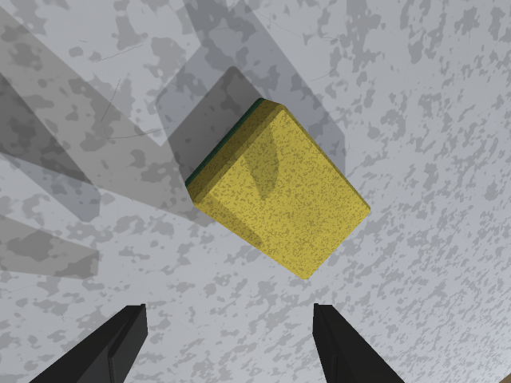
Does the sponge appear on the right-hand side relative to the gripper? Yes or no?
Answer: Yes
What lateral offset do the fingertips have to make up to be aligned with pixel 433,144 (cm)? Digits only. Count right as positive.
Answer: 13.8
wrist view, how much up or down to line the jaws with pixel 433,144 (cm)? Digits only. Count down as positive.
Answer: -7.7
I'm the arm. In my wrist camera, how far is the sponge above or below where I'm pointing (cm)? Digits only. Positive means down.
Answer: -5.8
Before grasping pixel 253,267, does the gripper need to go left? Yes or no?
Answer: No
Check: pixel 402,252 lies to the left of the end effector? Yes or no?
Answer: No
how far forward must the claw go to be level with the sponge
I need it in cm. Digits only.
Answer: 1.6
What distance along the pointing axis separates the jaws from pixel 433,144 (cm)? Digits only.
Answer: 8.6
